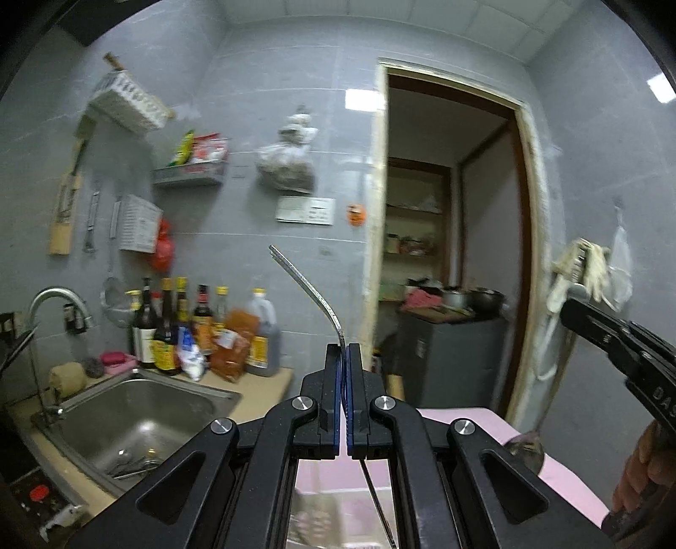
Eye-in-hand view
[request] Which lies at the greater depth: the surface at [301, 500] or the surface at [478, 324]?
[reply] the surface at [478, 324]
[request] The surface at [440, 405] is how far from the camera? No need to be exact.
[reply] 1.18 m
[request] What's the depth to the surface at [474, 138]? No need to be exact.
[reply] 1.50 m
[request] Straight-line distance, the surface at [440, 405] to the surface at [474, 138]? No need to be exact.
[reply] 1.80 m
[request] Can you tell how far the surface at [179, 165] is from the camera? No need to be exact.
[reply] 0.65 m
